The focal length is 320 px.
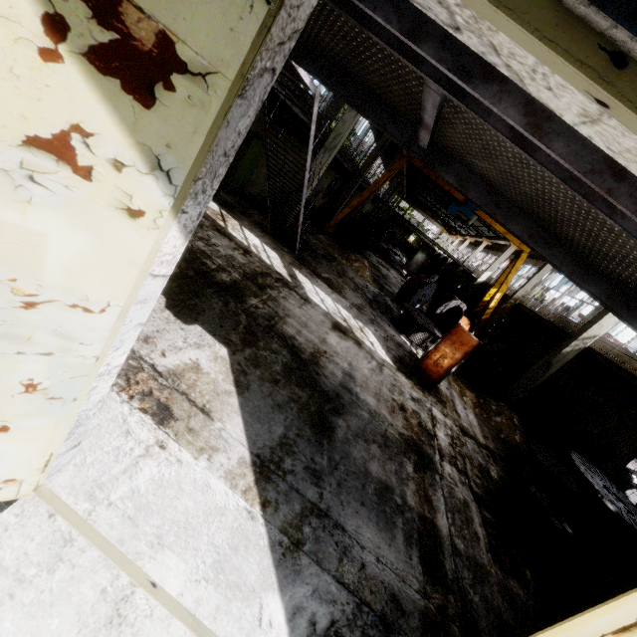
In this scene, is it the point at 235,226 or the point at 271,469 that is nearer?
the point at 271,469

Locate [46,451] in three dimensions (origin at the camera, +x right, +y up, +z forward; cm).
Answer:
(-187, -91, 219)

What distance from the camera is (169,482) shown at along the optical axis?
314 centimetres

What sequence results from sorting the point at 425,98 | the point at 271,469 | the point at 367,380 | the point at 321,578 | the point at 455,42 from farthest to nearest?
1. the point at 367,380
2. the point at 271,469
3. the point at 321,578
4. the point at 425,98
5. the point at 455,42

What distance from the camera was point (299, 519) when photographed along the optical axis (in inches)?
146

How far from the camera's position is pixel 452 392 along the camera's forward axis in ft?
36.6

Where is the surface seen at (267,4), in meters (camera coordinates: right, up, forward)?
(-0.19, 1.16, 1.18)

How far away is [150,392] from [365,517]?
326 cm

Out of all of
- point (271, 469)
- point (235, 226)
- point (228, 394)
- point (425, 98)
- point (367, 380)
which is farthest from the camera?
point (235, 226)

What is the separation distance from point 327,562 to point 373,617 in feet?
2.23

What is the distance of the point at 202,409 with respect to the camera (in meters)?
4.05

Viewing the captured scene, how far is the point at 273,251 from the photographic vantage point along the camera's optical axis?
10953 mm

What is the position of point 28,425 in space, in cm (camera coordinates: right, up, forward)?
(-179, -66, 196)

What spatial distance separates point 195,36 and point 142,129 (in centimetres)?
38

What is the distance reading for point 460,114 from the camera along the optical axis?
7.48 feet

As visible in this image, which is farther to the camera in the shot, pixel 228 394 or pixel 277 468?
pixel 228 394

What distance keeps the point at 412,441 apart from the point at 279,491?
387cm

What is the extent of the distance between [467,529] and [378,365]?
13.6 feet

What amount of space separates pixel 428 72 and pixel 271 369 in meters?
4.73

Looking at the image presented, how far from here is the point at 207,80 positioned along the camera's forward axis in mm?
1245

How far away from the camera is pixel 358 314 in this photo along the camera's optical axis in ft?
37.7

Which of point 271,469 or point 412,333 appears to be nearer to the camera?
point 271,469

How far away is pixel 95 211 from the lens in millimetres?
1358
